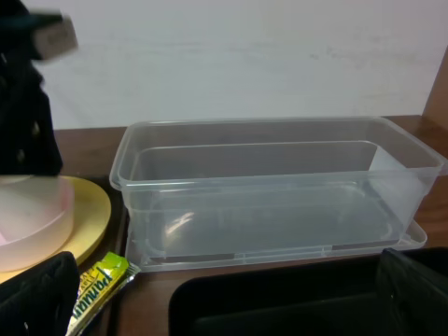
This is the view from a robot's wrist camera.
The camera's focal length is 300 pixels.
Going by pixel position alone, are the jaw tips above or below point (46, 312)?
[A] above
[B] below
A
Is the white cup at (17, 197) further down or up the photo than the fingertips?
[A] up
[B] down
A
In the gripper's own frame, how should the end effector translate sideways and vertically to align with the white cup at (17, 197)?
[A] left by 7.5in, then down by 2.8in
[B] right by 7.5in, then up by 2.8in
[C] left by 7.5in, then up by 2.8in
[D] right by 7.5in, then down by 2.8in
A
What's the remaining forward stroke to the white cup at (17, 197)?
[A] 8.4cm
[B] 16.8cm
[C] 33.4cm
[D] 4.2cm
B
